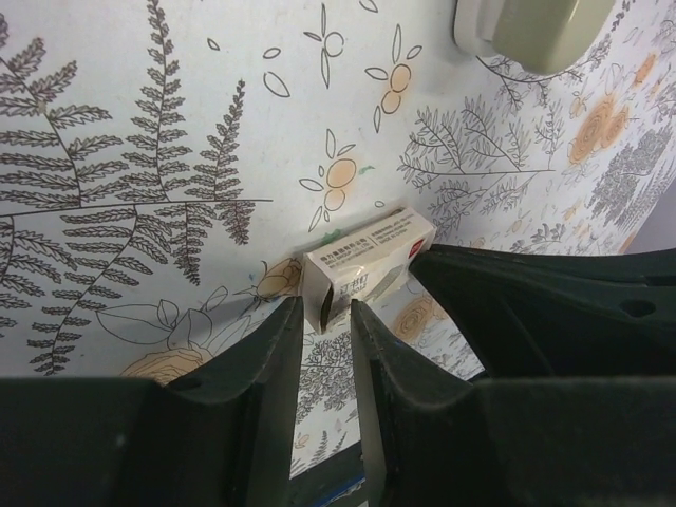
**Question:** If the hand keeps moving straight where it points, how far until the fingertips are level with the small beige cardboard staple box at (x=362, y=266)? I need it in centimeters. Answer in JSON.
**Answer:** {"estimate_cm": 1.0}

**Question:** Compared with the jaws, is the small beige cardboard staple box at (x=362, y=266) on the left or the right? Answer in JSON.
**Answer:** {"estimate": "right"}

